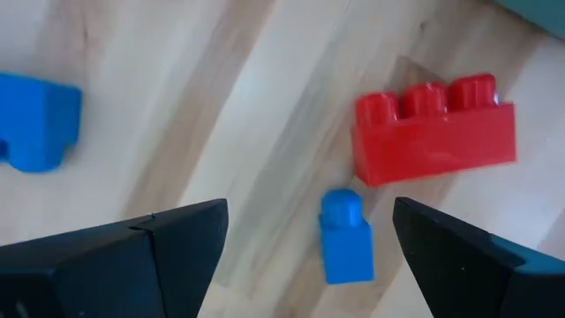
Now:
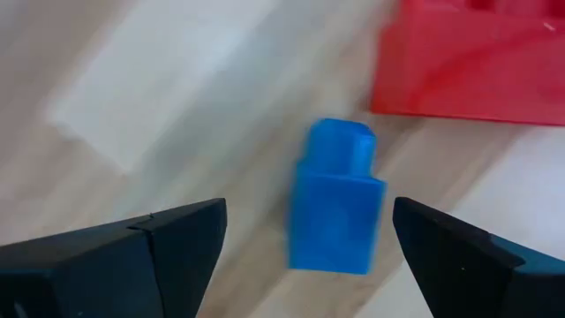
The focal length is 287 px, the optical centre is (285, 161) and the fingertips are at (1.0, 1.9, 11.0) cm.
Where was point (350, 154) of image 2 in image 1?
[347, 211]
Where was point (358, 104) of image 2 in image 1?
[347, 174]
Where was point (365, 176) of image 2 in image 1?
[359, 223]
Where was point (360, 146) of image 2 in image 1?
[352, 206]
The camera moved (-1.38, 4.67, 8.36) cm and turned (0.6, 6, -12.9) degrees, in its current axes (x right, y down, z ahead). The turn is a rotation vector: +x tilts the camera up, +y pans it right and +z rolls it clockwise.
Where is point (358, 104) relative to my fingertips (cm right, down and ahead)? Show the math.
In image 1: (347, 174)
Lens distortion: small
With the camera's turn undone = (347, 174) rotated by (-0.6, -6, 12.9) degrees = (312, 187)
Parallax in y = 187 - 104 = 83 px
Pixels from centre = 187 - 161 = 26 px
Depth = (focal length * move down - pixels from centre * move ahead) / parallax = (287 * 4.67 - 26 * 8.36) / 83 = (1340.29 - 217.36) / 83 = 1122.93 / 83 = 13.5 cm
Right of the camera = (x - centre x) * depth / focal length = (358 - 285) * 13.5 / 287 = 3.4 cm
Down from the camera = (y - centre y) * depth / focal length = (104 - 161) * 13.5 / 287 = -2.7 cm
From the fingertips = (right, down, depth) - fingertips = (3.4, -2.7, 13.5) - (1.0, 1.9, 11.0) = (2.4, -4.6, 2.5) cm
Is that point where the fingertips would close? no
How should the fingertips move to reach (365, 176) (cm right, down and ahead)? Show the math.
In image 1: (359, 223)
Lens distortion: small
With the camera's turn undone = (359, 223) rotated by (-0.6, -6, 12.9) degrees = (312, 236)
Parallax in y = 236 - 176 = 60 px
Pixels from centre = 236 - 161 = 75 px
Depth = (focal length * move down - pixels from centre * move ahead) / parallax = (287 * 4.67 - 75 * 8.36) / 60 = (1340.29 - 627) / 60 = 713.29 / 60 = 11.9 cm
Right of the camera = (x - centre x) * depth / focal length = (365 - 285) * 11.9 / 287 = 3.3 cm
Down from the camera = (y - centre y) * depth / focal length = (176 - 161) * 11.9 / 287 = 0.6 cm
From the fingertips = (right, down, depth) - fingertips = (3.3, 0.6, 11.9) - (1.0, 1.9, 11.0) = (2.3, -1.3, 0.9) cm
Is that point where the fingertips would close? maybe
